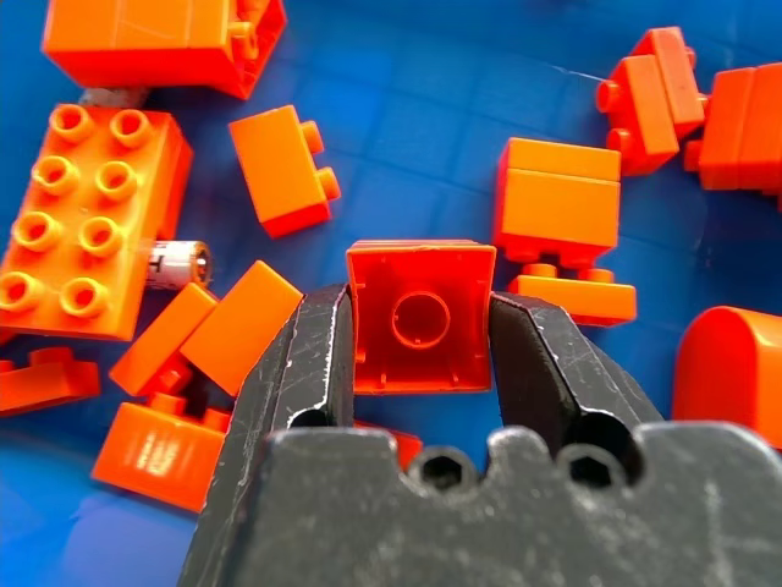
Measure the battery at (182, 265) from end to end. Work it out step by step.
True size ≈ 1.5 cm
Opposite edges: (149, 265), (211, 265)
Size in pixels = 211 − 149 = 62 px
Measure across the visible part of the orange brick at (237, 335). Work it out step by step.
True size ≈ 2.9 cm
Opposite edges: (206, 374), (283, 279)
Size in pixels = √((283 − 206)² + (374 − 279)²) = 122 px
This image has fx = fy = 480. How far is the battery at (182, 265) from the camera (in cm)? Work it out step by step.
Depth = focal length × true size ÷ size in pixels = 480 × 1.5 ÷ 62 = 11.6 cm
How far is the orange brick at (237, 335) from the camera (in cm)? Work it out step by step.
Depth = focal length × true size ÷ size in pixels = 480 × 2.9 ÷ 122 = 11.4 cm
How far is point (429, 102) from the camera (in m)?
0.146
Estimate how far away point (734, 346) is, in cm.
10.5
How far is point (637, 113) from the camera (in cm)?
12.9
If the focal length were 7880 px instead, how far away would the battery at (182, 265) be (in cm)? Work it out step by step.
Depth = focal length × true size ÷ size in pixels = 7880 × 1.5 ÷ 62 = 190.6 cm
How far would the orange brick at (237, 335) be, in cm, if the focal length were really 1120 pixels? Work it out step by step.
Depth = focal length × true size ÷ size in pixels = 1120 × 2.9 ÷ 122 = 26.6 cm
